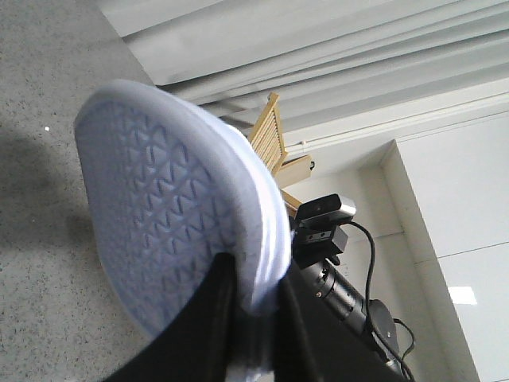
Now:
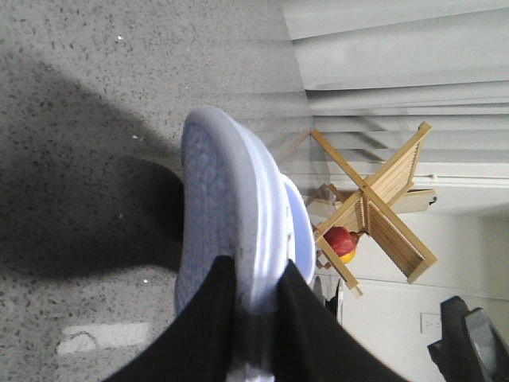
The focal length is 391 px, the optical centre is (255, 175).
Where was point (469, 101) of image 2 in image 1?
[303, 66]
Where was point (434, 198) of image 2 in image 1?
[312, 163]
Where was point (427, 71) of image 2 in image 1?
[258, 45]
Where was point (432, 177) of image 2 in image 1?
[302, 143]
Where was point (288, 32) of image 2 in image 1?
[113, 29]
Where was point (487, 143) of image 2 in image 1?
[333, 101]
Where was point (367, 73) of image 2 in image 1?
[207, 57]
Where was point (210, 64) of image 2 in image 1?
[1, 60]
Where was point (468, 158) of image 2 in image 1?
[324, 118]
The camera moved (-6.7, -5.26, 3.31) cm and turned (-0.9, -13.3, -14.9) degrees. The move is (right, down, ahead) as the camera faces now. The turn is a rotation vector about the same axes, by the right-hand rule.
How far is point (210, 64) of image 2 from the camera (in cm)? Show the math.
Match in image 1: (1, 60)
Lens distortion: small
Without the rotation = (1, 60) rotated by (0.9, 13.3, 14.9) degrees = (147, 21)
Shift in x = 147 − 210 = -63 px
Pixels from centre = 147 − 255 = -108 px
Depth = (focal length × move right − pixels from centre × move ahead) / shift = (391 × (-6.7) − (-108) × 3.31) / (-63) = (-2619.7 − (-357.48)) / (-63) = -2262.22 / (-63) = 35.9 cm
